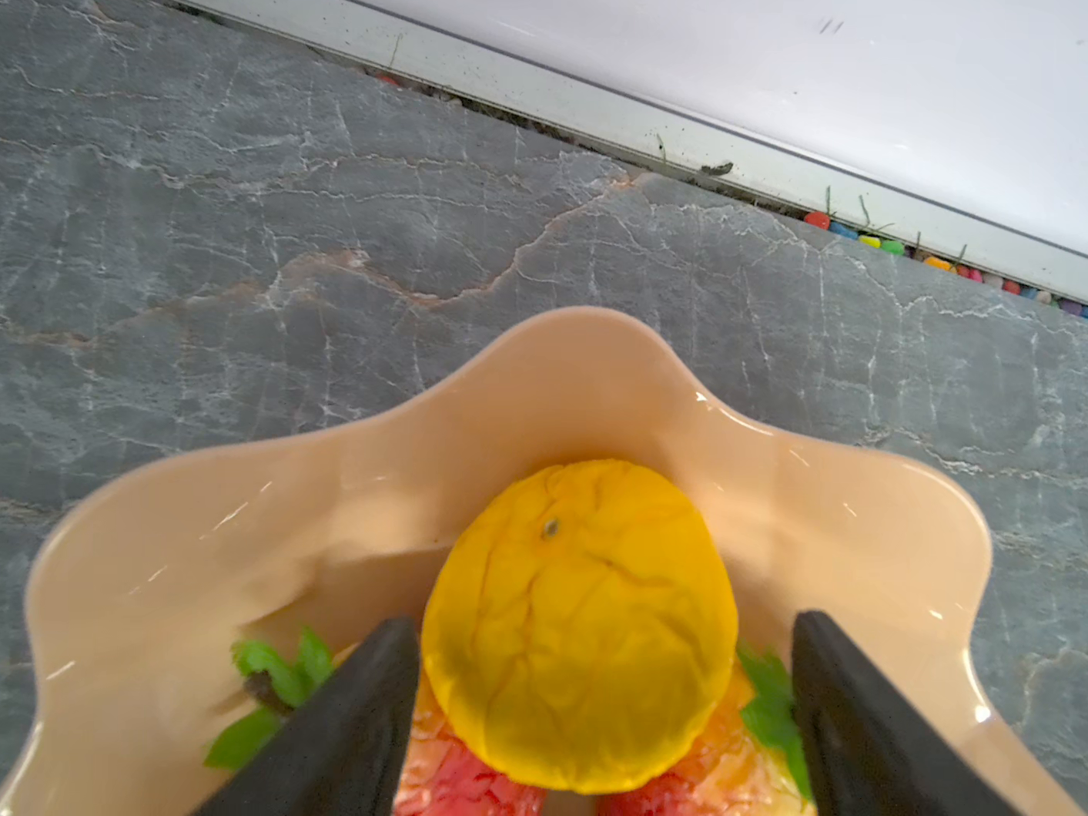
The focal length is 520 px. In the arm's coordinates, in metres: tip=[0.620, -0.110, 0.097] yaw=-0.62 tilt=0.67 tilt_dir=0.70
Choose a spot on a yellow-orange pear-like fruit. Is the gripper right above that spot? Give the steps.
Yellow-orange pear-like fruit: pixel (567, 547)
Going straight down, the gripper lands at: (587, 643)
Offset right in the image ≈ -0.003 m
Offset up in the image ≈ 0.015 m
Image right, in the arm's axes = (cos(yaw), sin(yaw)) = (cos(-0.62), sin(-0.62)) = (0.814, -0.581)
Image up, in the arm's axes = (-sin(yaw), cos(yaw)) = (0.581, 0.814)
Move = offset right * image right + offset up * image up = -0.003 * (0.814, -0.581) + 0.015 * (0.581, 0.814) = (0.006, 0.014) m
New position = tip + move = (0.620, -0.110) + (0.006, 0.014) = (0.626, -0.096) m
Length of the move = sqrt(0.006^2 + 0.014^2) = 0.015 m
Lined up (within 0.02 m)? 0.015 < 0.02, so yes
